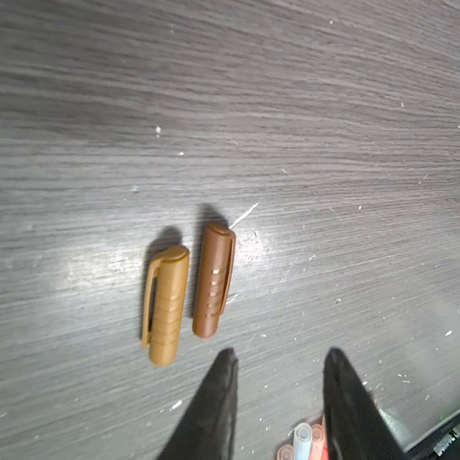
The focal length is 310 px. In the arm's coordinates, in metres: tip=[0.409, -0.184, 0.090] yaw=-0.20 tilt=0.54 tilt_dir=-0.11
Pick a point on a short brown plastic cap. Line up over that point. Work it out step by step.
Short brown plastic cap: pixel (212, 281)
Where the gripper would land: (206, 259)
Gap right in the picture ≈ 0.001 m
Gap up in the picture ≈ -0.011 m
Picture right, in the arm's axes = (cos(yaw), sin(yaw)) = (cos(-0.20), sin(-0.20)) = (0.980, -0.199)
Picture up, in the arm's axes = (-sin(yaw), cos(yaw)) = (0.199, 0.980)
Move = gap right × picture right + gap up × picture up = 0.001 × (0.980, -0.199) + (-0.011) × (0.199, 0.980) = (-0.001, -0.011) m
Target = tip + move = (0.409, -0.184) + (-0.001, -0.011) = (0.408, -0.195) m
Length of the move = √((-0.001)² + (-0.011)²) = 0.011 m
Already lined up (within 0.02 m)? 0.011 < 0.02, so yes
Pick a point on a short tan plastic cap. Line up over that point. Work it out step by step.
Short tan plastic cap: pixel (165, 307)
Where the gripper would land: (206, 259)
Gap right in the picture ≈ -0.020 m
Gap up in the picture ≈ -0.015 m
Picture right, in the arm's axes = (cos(yaw), sin(yaw)) = (cos(-0.20), sin(-0.20)) = (0.980, -0.199)
Picture up, in the arm's axes = (-sin(yaw), cos(yaw)) = (0.199, 0.980)
Move = gap right × picture right + gap up × picture up = -0.020 × (0.980, -0.199) + (-0.015) × (0.199, 0.980) = (-0.023, -0.011) m
Target = tip + move = (0.409, -0.184) + (-0.023, -0.011) = (0.386, -0.195) m
Length of the move = √((-0.023)² + (-0.011)²) = 0.025 m
Already lined up (within 0.02 m)? 0.025 ≥ 0.02, so no
